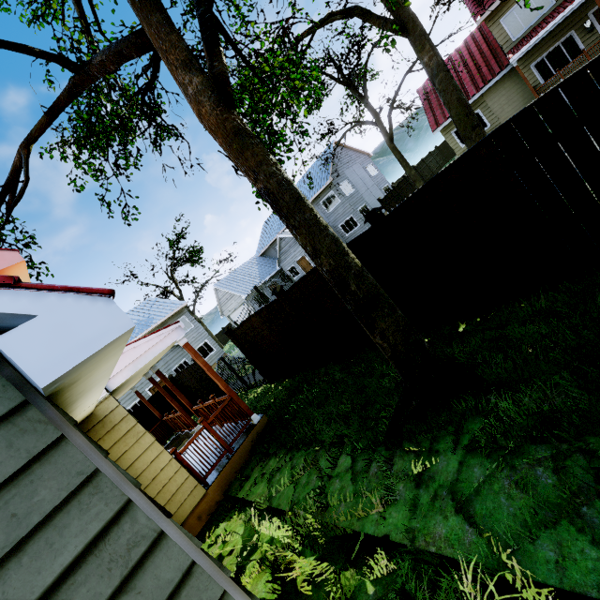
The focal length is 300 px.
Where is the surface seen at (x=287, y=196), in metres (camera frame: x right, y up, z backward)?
(-0.16, 1.33, -3.84)

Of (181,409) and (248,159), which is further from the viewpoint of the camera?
(181,409)

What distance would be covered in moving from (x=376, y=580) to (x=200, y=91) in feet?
19.0

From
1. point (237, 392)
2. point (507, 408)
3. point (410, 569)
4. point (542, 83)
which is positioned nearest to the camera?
point (410, 569)

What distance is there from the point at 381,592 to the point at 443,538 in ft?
2.67

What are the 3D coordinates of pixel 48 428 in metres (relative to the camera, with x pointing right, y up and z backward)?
(-1.29, -0.66, -1.54)

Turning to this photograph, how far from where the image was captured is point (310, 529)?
386 cm

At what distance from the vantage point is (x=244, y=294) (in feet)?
105

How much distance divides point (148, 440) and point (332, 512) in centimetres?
408

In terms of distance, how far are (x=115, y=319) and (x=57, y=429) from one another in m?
0.62

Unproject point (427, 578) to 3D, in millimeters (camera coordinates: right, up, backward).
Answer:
(1151, -2508, -2697)

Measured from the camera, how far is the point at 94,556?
147cm

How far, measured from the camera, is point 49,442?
59.8 inches

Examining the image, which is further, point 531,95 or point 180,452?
point 531,95

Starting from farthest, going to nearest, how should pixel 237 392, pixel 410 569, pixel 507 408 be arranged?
pixel 237 392 → pixel 507 408 → pixel 410 569

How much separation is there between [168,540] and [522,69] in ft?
83.1

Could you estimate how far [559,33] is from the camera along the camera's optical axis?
1589 cm

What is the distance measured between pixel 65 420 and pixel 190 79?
13.3 feet

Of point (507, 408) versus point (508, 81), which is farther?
point (508, 81)

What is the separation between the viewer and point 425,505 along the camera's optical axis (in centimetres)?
307

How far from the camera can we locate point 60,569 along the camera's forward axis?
1.38m

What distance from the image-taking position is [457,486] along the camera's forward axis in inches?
118

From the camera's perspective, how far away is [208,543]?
5.34 meters
